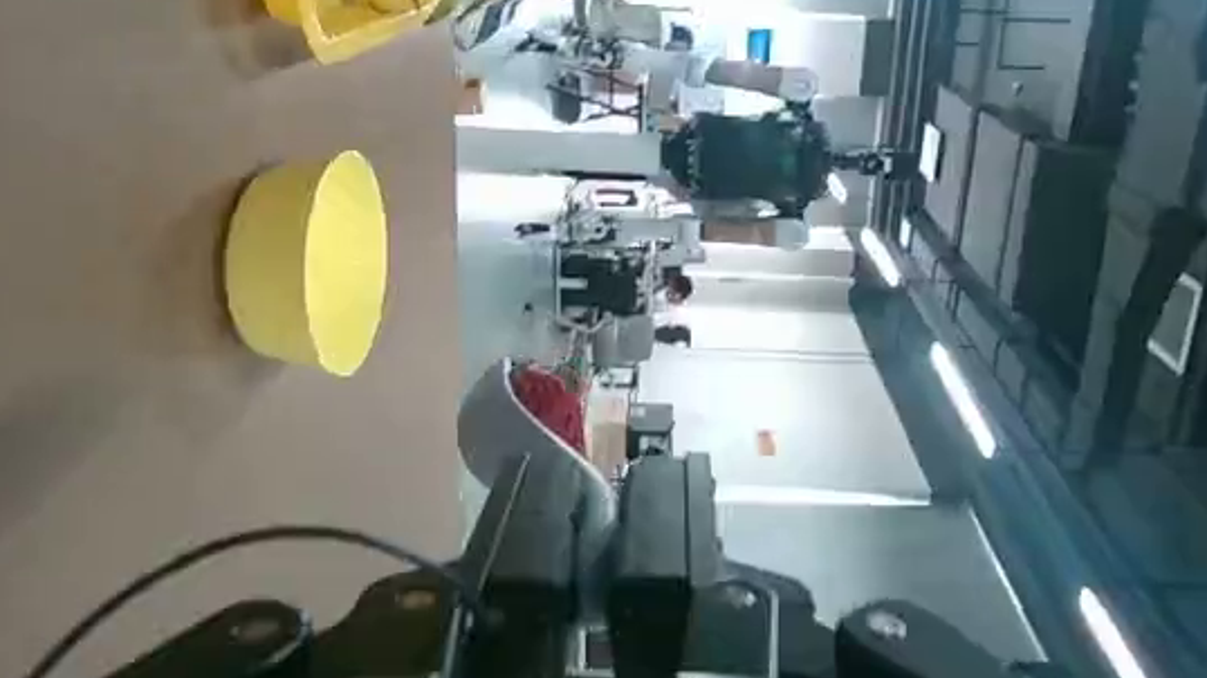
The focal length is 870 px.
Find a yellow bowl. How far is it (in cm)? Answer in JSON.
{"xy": [308, 223], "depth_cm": 40.4}
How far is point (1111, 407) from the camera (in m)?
4.707
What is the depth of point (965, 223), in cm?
678.8
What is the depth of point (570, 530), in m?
0.123
